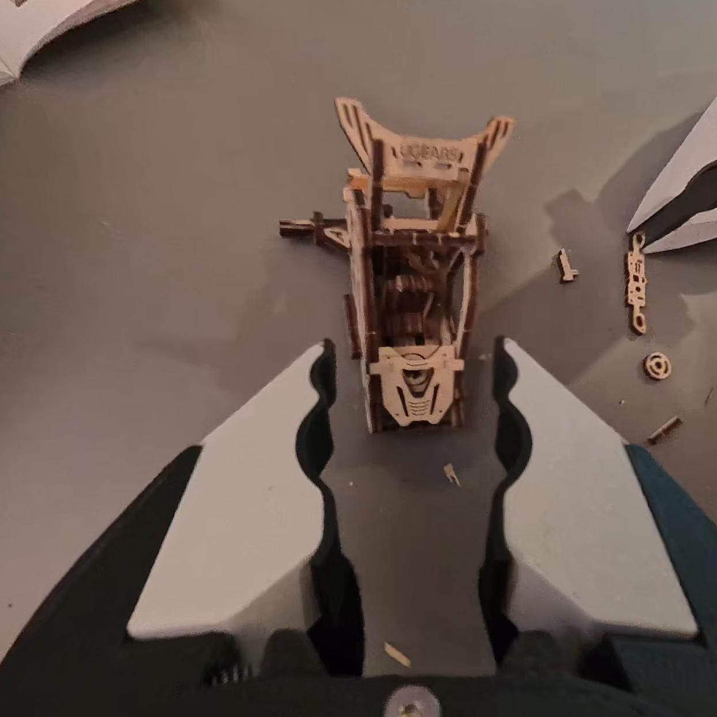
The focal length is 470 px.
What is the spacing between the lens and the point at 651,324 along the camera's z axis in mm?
215

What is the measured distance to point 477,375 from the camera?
0.20 meters

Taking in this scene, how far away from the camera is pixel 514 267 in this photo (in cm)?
21.8

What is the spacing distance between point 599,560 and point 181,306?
0.583 feet

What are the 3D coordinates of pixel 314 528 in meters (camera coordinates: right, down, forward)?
(-0.007, 0.028, 0.074)

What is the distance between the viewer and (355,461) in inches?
7.25

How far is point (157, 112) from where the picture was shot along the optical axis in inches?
8.88

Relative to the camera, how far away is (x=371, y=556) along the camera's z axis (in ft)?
0.57

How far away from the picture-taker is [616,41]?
272 millimetres

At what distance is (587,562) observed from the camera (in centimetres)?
6.3

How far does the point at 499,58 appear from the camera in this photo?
258 mm

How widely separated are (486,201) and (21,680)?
230 mm

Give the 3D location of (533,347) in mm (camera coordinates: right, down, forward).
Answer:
(81, -4, 206)

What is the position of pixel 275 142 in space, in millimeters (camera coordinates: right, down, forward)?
(-35, -97, 227)
